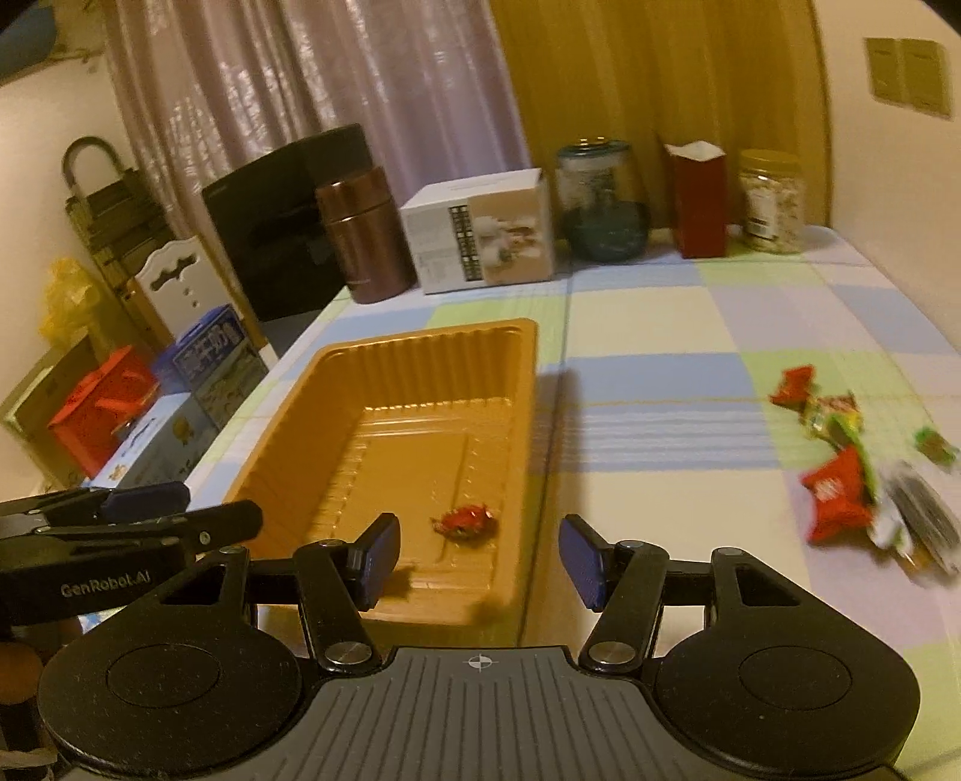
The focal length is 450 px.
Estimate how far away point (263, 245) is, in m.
0.874
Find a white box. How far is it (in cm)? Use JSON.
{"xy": [478, 231], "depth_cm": 55.0}
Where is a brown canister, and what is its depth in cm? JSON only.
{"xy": [358, 209], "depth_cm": 58.0}
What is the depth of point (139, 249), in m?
1.620
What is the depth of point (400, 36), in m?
1.106
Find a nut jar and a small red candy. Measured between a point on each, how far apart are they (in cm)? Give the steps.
Nut jar: pixel (772, 182), depth ≈ 44.3 cm
Small red candy: pixel (472, 521), depth ≈ 28.5 cm
Offset across the image ≈ 54.7 cm
Depth offset = 44.3 - 28.5 = 15.8 cm
Distance = √(offset across the image² + depth offset²) = √(54.7² + 15.8²) = 56.9 cm
